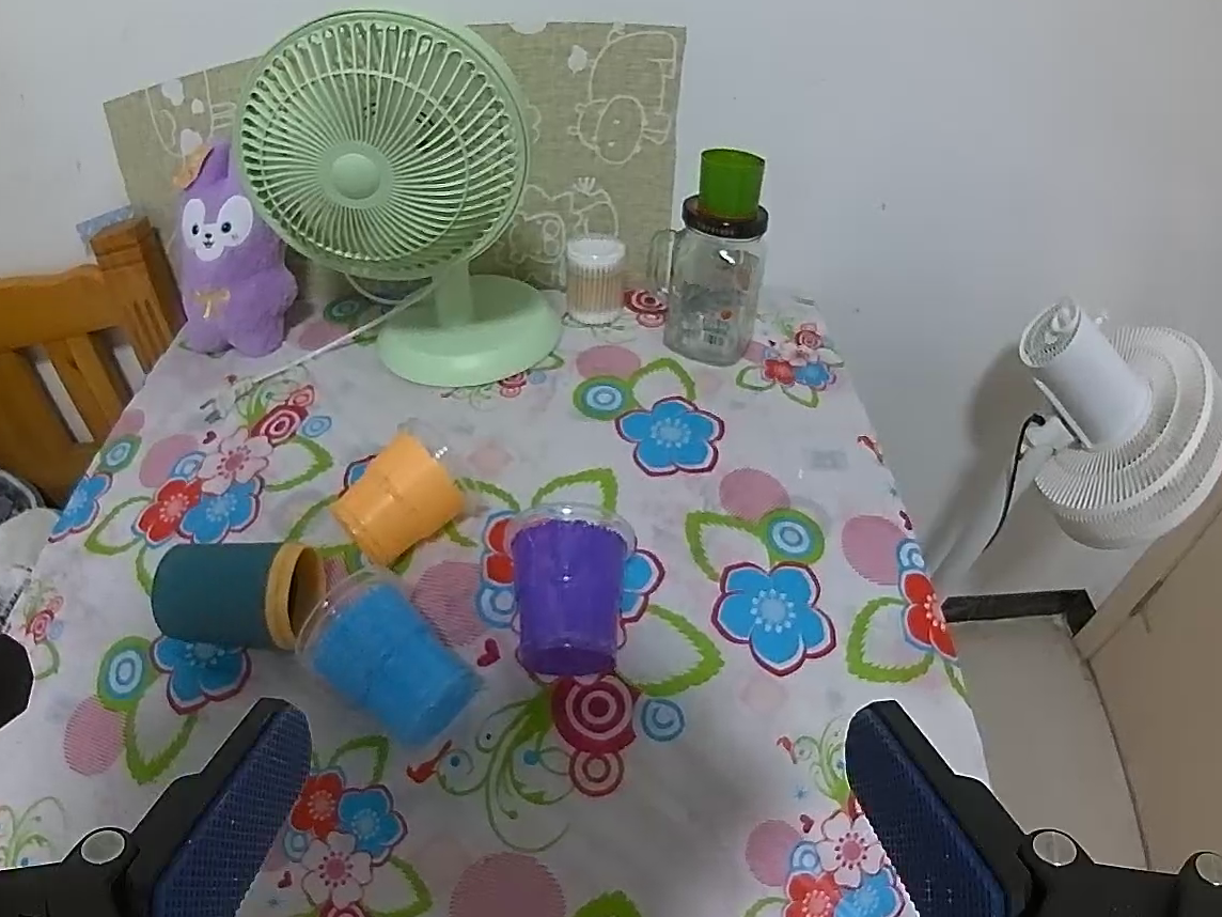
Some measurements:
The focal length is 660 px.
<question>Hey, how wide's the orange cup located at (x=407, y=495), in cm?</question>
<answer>Just about 7.3 centimetres.</answer>
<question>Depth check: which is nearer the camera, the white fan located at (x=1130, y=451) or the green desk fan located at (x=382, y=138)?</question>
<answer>The green desk fan is the nearer one.</answer>
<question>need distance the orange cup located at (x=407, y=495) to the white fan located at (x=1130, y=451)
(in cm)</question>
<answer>It's about 72.5 centimetres.</answer>
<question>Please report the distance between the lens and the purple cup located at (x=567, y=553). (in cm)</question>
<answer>It's 35.7 centimetres away.</answer>
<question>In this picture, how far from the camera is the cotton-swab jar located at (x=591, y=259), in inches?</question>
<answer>It's about 22.6 inches away.</answer>
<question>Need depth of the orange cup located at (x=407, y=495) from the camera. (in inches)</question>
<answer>The camera is 15.8 inches from the orange cup located at (x=407, y=495).</answer>
